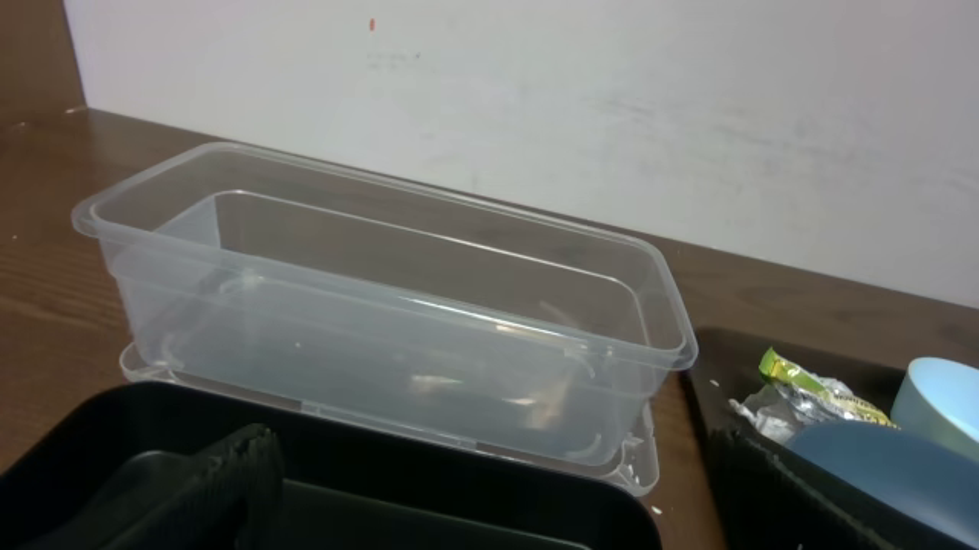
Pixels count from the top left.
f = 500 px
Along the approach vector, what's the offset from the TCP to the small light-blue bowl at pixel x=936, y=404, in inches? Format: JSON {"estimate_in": 7.6}
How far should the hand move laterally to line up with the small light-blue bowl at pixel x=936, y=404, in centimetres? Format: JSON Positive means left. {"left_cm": -30.2}
